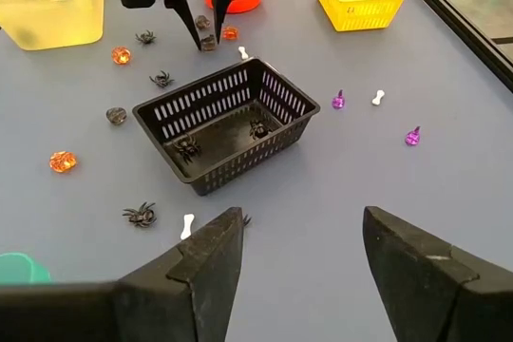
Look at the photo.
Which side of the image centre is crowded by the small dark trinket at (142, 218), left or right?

Left.

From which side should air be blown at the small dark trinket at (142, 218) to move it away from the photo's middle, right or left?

Right.

